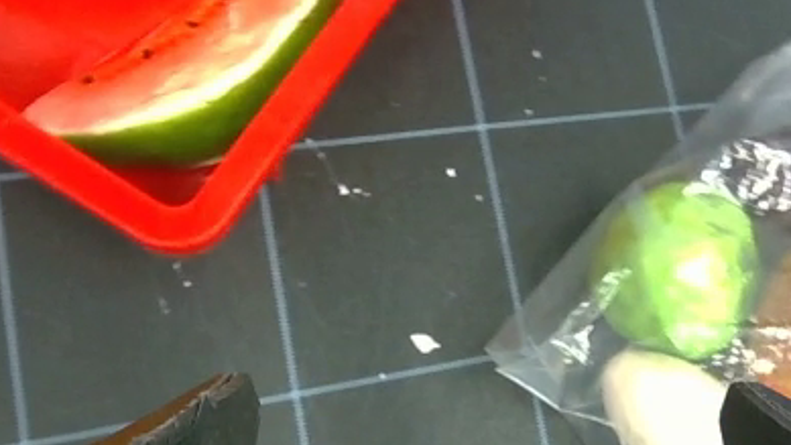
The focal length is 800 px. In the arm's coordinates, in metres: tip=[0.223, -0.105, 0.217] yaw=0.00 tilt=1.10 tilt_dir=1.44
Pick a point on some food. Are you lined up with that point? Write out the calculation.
Food: pixel (676, 261)
Spot straight below the gripper: (371, 433)
Error right in the image ~ 0.109 m
Error up in the image ~ 0.066 m
Image right, in the arm's axes = (cos(yaw), sin(yaw)) = (cos(0.00), sin(0.00)) = (1.000, 0.000)
Image up, in the arm's axes = (-sin(yaw), cos(yaw)) = (0.000, 1.000)
Move = error right * image right + error up * image up = 0.109 * (1.000, 0.000) + 0.066 * (0.000, 1.000) = (0.109, 0.066) m
New position = tip + move = (0.223, -0.105) + (0.109, 0.066) = (0.332, -0.039) m
Distance to move = sqrt(0.109**2 + 0.066**2) = 0.127 m
Lined up (within 0.02 m)? 0.127 >= 0.02, so no
